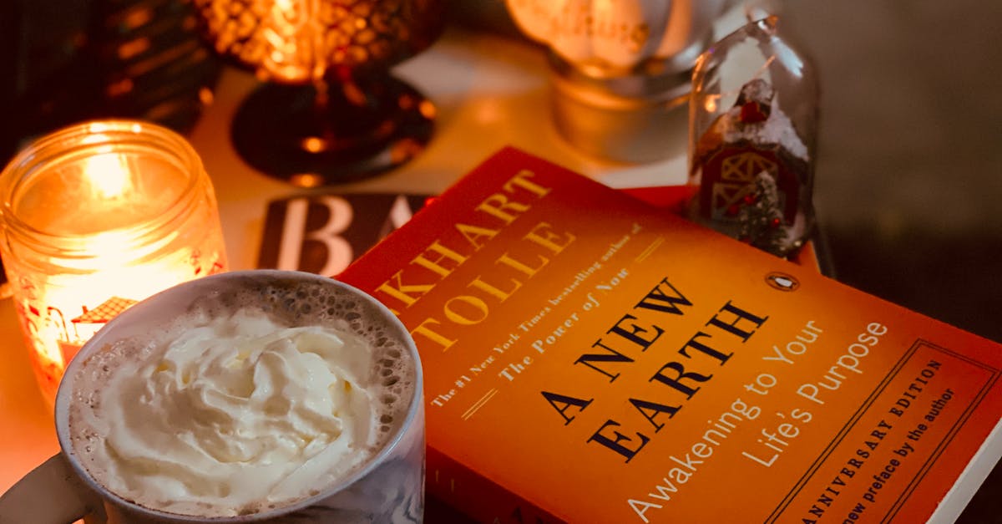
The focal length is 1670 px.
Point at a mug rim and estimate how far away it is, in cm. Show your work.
Location: (267, 513)
Opposite edges: (57, 419), (421, 378)
Apparent span = √((421 - 57)² + (419 - 378)²) = 366 px
Actual span ≈ 8.6 cm
Distance = focal length · actual span / apparent span = 1670 · 8.6 / 366 = 39.2 cm
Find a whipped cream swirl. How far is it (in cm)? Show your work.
Location: (239, 417)
Opposite edges: (98, 450), (372, 387)
Apparent span = √((372 - 98)² + (450 - 387)²) = 281 px
Actual span ≈ 6.7 cm
Distance = focal length · actual span / apparent span = 1670 · 6.7 / 281 = 39.8 cm
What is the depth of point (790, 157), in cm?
53.7
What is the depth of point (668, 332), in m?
0.474
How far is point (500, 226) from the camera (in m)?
0.518
